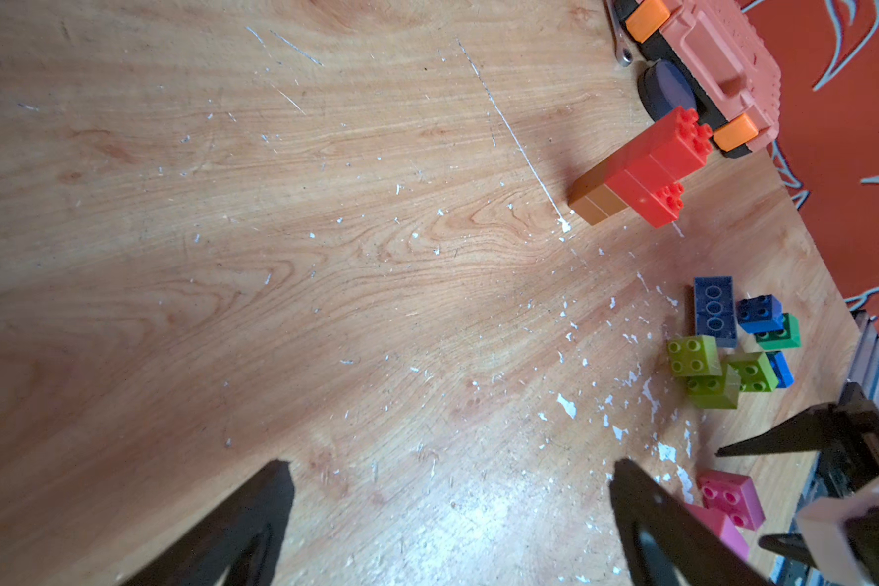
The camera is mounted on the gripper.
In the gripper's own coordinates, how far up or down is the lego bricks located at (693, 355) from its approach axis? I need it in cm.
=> down 9.2 centimeters
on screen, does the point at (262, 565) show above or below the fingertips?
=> below
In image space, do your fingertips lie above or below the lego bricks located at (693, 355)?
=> below
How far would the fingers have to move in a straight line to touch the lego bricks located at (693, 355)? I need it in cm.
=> 28.8 centimeters
